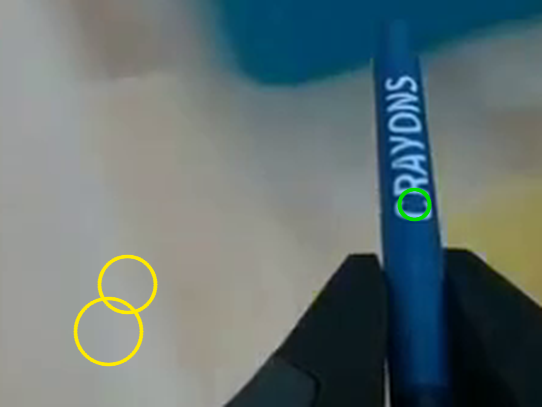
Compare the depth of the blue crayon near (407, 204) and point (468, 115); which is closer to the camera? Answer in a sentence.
The blue crayon near (407, 204) is closer.

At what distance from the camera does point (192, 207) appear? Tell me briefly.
Estimated at 0.248m.

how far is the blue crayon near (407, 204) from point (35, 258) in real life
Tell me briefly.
approx 0.162m

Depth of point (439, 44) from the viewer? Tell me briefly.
0.279m or so.

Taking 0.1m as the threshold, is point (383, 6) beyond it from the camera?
yes

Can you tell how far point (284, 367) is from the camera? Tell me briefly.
Estimated at 0.071m.

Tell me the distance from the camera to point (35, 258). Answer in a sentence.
That's 0.236m.

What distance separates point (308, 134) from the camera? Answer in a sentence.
The depth is 0.263m.

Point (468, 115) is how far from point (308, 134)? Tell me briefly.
roughly 0.058m

